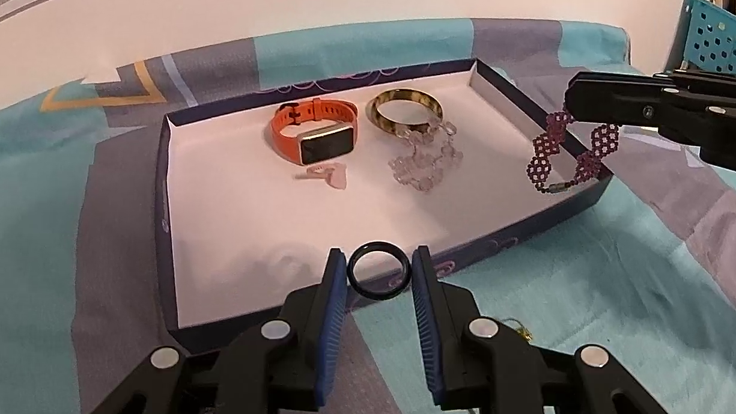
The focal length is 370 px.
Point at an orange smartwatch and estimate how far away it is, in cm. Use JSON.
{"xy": [328, 142], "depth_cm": 26.0}
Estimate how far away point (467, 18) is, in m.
0.42
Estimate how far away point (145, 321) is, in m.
0.16
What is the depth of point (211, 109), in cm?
27.2
